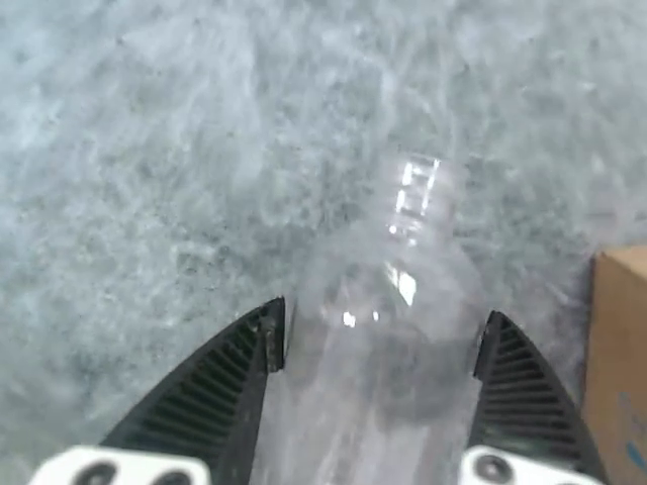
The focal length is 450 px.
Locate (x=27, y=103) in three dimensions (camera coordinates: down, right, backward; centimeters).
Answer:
(-3.4, -7.4, -11.1)

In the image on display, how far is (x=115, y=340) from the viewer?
5.10 inches

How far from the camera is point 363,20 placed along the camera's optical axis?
109mm

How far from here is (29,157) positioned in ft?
0.38

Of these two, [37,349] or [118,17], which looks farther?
[37,349]

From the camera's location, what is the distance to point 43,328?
12.7cm

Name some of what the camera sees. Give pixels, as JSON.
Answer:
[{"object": "clear bottle", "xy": [403, 263]}]

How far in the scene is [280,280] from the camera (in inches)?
4.98

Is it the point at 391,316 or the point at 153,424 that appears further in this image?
the point at 391,316

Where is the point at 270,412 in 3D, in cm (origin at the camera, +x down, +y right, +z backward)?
(4.8, -1.8, -12.9)

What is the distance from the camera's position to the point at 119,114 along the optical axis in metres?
0.11

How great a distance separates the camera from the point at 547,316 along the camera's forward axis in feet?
0.44

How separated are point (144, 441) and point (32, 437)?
3.35 inches

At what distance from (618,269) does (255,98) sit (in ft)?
0.33

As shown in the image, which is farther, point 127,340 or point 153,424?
point 127,340

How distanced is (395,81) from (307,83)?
0.071 ft

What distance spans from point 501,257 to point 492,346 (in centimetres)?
2.8

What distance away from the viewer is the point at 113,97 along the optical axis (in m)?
0.11
